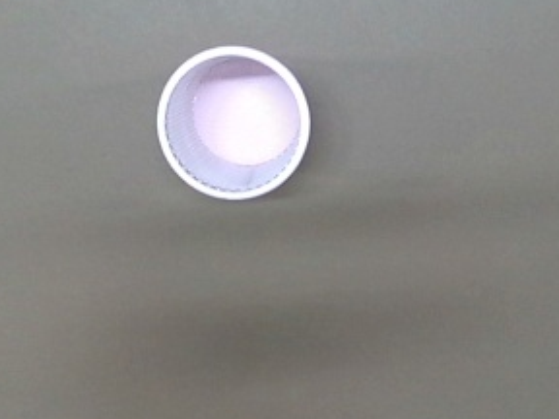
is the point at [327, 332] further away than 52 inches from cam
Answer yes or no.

No

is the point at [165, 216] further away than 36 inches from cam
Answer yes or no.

No

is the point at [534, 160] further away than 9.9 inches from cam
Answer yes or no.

Yes

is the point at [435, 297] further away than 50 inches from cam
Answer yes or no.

No

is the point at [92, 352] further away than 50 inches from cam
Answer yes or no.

No

